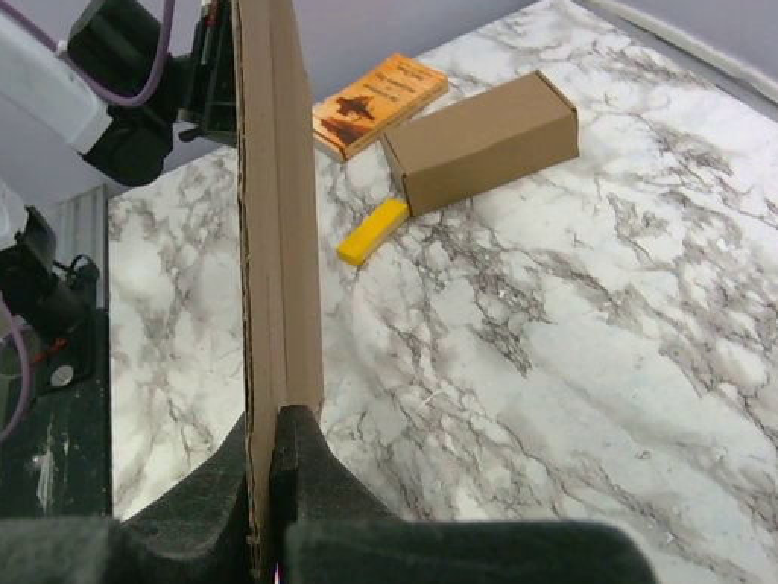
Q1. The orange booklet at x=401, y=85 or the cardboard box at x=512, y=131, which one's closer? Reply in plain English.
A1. Of the orange booklet at x=401, y=85 and the cardboard box at x=512, y=131, the one nearer the lens is the cardboard box.

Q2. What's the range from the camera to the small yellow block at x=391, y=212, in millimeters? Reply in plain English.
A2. The z-distance from the camera to the small yellow block at x=391, y=212 is 634 mm.

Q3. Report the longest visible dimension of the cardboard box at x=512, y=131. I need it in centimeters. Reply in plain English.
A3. The actual length of the cardboard box at x=512, y=131 is close to 18.6 cm.

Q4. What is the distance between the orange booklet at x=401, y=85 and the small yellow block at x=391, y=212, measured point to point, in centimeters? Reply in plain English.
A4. The distance of the orange booklet at x=401, y=85 from the small yellow block at x=391, y=212 is about 23.5 cm.

